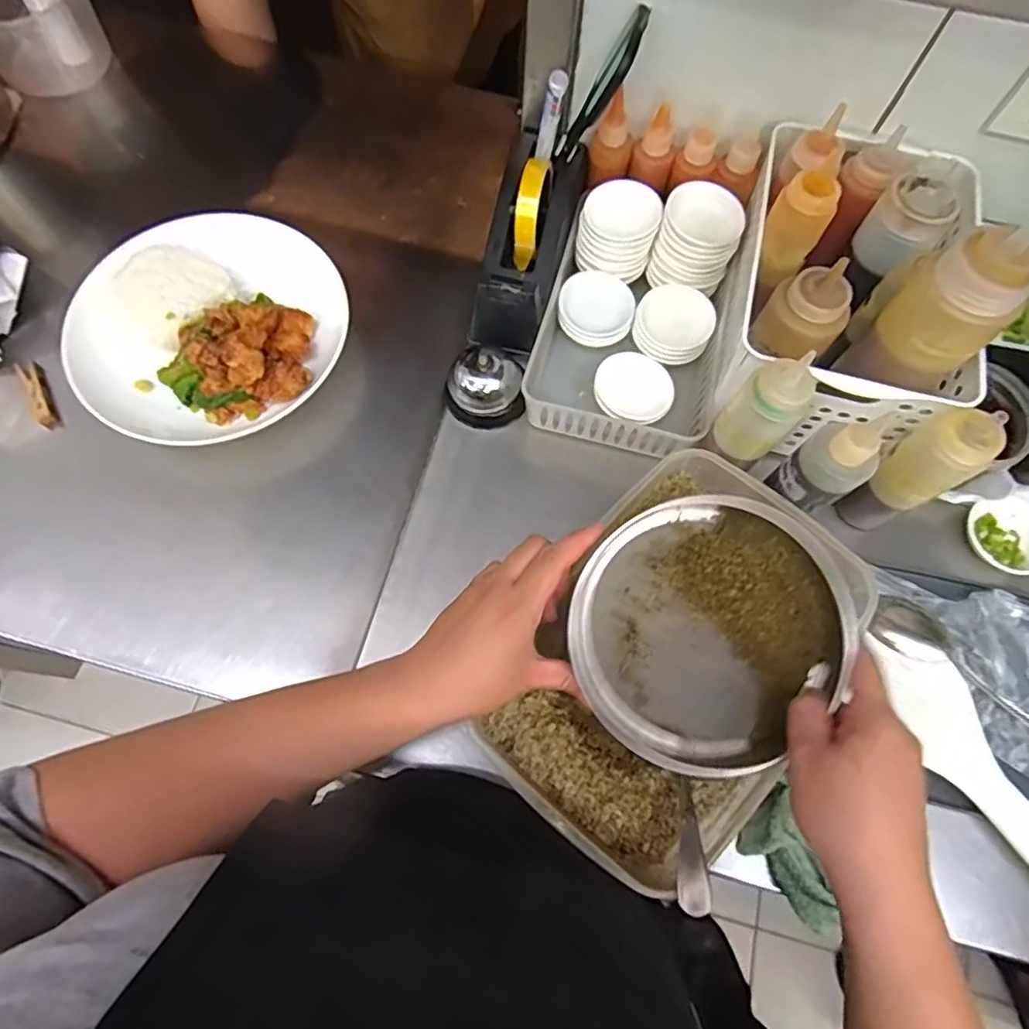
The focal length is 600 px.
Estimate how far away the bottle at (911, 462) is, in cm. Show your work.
Opposite edges: (835, 514), (1005, 416)
Real span ≈ 15.7 cm
Span in pixels = sqrt((1005 - 835)^2 + (514 - 416)^2) = 196 px
Depth = focal length * real span / span in pixels = 600 * 15.7 / 196 = 48.1 cm
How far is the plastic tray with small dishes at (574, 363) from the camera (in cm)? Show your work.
Opposite edges: (576, 224), (694, 443)
Real span ≈ 23.6 cm
Span in pixels = sqrt((694 - 576)^2 + (443 - 224)^2) = 249 px
Depth = focal length * real span / span in pixels = 600 * 23.6 / 249 = 56.9 cm
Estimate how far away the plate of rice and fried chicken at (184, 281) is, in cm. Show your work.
Opposite edges: (60, 330), (348, 328)
Real span ≈ 27.8 cm
Span in pixels = sqrt((348 - 60)^2 + (330 - 328)^2) = 288 px
Depth = focal length * real span / span in pixels = 600 * 27.8 / 288 = 57.9 cm
